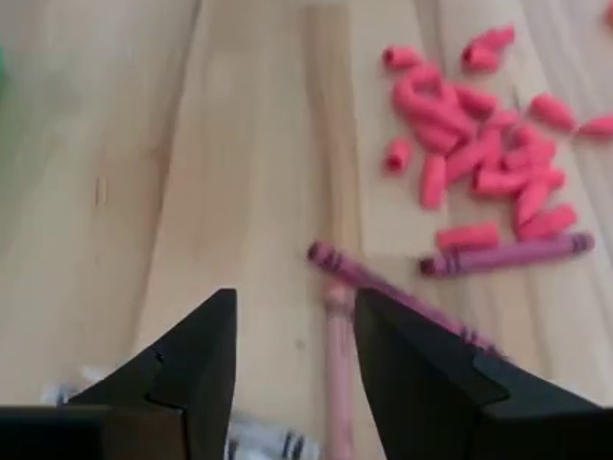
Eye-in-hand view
- Could you figure out which of pixel (x=460, y=281) and pixel (x=346, y=21) is farther away?
= pixel (x=346, y=21)
- How far off is pixel (x=359, y=49) from pixel (x=346, y=21) in centimeters?
= 2.7
- what is distance between pixel (x=315, y=428) and pixel (x=377, y=214)
(Unit: centimeters)
= 9.9
- depth of pixel (x=377, y=214)
(Unit: centimeters)
= 23.0
- What is the depth value of pixel (x=147, y=309) in centimeters?
= 19.3
